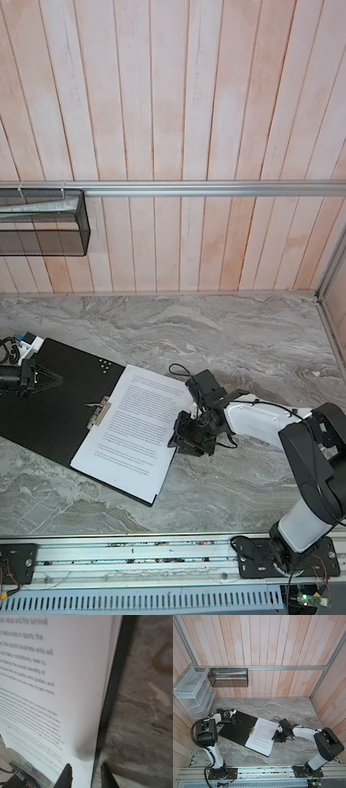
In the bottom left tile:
The gap from the gripper tips to the files near x=39, y=681 is around 3.1 inches.
